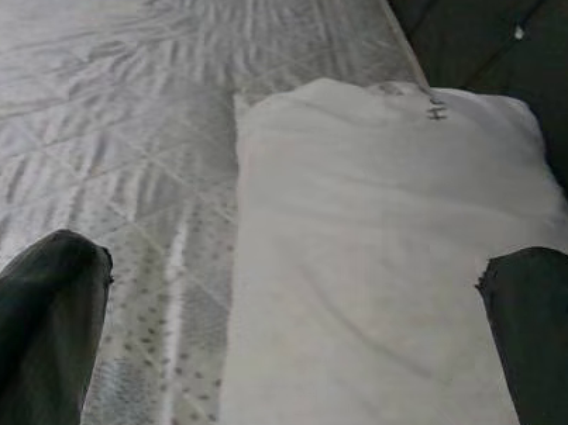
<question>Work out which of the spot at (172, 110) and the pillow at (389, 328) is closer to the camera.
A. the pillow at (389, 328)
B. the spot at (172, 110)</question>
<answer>A</answer>
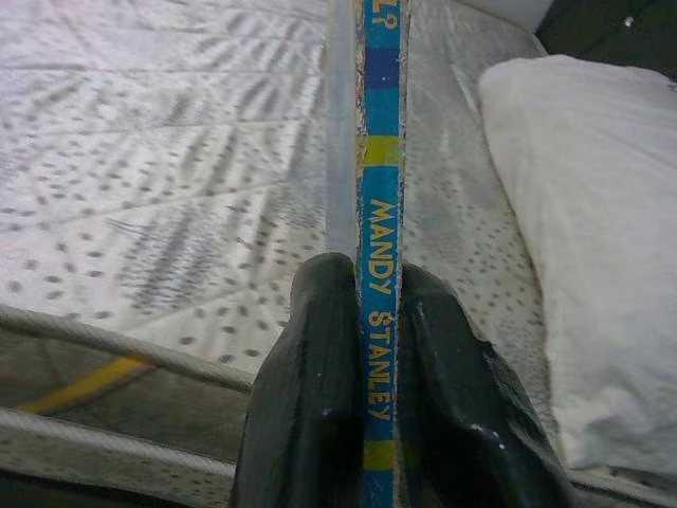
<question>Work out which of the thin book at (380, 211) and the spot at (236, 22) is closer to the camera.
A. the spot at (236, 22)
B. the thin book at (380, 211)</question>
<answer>B</answer>
